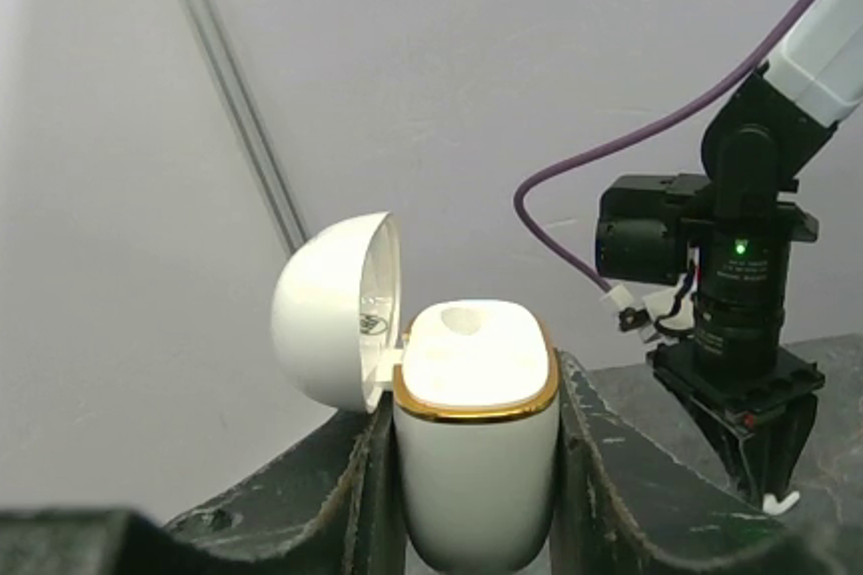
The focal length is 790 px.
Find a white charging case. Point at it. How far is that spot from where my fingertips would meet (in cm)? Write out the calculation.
Where the fingertips would meet: at (484, 372), depth ≈ 14.9 cm
White charging case: at (474, 376), depth ≈ 11.2 cm
Forward = object depth - fingertip depth = 11.2 - 14.9 = -3.7 cm
Right of the fingertips ≈ -0.1 cm
Down from the fingertips ≈ -0.4 cm
Total distance = sqrt(forward^2 + right^2 + down^2) = sqrt((-3.7)^2 + (-0.1)^2 + (-0.4)^2) = 3.7 cm
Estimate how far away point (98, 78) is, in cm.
83.6
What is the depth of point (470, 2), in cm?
84.2
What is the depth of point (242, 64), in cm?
98.2
